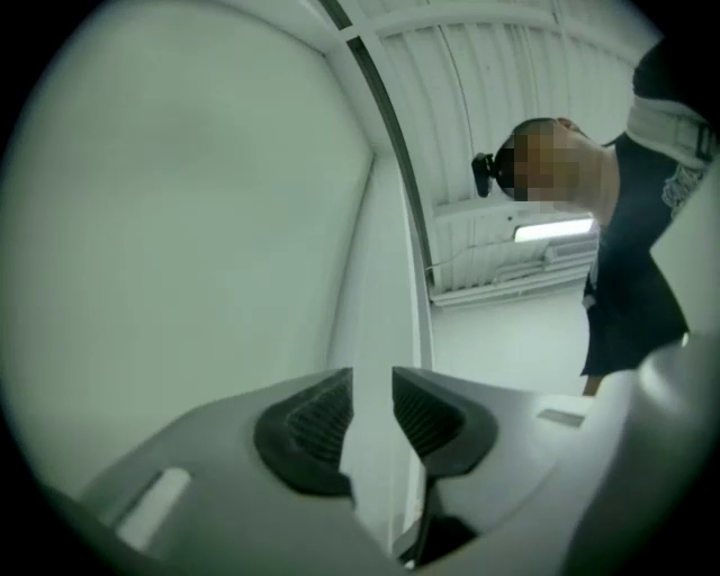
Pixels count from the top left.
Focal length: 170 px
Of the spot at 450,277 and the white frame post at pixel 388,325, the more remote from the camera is the spot at 450,277.
